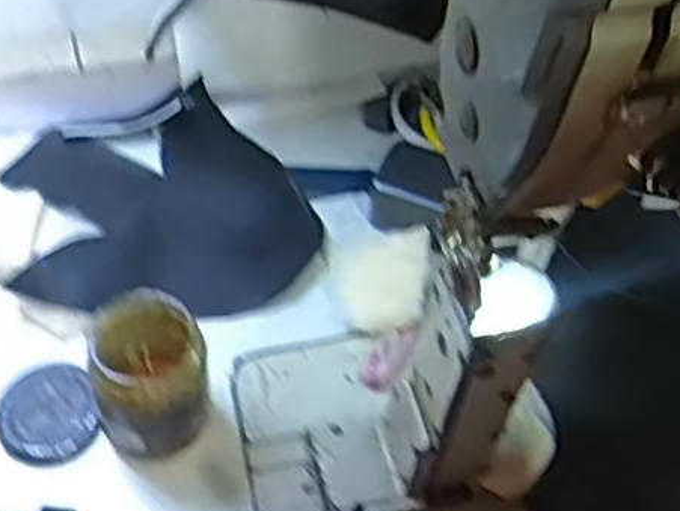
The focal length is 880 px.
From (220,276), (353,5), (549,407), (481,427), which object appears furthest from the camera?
(353,5)

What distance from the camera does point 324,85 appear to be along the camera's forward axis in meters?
0.766

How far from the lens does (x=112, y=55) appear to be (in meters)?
0.690

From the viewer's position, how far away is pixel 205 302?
0.614m

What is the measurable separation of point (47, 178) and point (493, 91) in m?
0.461

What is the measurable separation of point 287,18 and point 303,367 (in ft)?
0.959

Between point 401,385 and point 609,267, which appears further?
point 609,267

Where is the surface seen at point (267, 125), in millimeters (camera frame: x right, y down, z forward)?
(-61, -109, 734)

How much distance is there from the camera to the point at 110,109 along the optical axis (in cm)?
71.9

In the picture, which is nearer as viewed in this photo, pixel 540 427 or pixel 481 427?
pixel 481 427

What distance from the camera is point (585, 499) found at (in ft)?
1.749

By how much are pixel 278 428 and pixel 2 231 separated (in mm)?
244

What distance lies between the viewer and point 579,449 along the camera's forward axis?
538 millimetres

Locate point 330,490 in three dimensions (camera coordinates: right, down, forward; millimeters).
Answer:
(-6, 140, 539)

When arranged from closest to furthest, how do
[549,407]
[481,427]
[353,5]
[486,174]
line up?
[486,174]
[481,427]
[549,407]
[353,5]

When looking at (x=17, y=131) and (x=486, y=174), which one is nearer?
(x=486, y=174)

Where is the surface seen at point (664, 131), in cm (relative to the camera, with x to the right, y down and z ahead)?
(10.1, -3.9, 27.4)

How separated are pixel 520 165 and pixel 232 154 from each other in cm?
43.4

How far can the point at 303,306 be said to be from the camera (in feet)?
2.044

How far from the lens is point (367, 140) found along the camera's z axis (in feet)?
2.356

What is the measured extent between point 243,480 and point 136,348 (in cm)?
10.3

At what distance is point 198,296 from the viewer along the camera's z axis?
0.616 m

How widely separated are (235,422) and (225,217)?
16.4cm
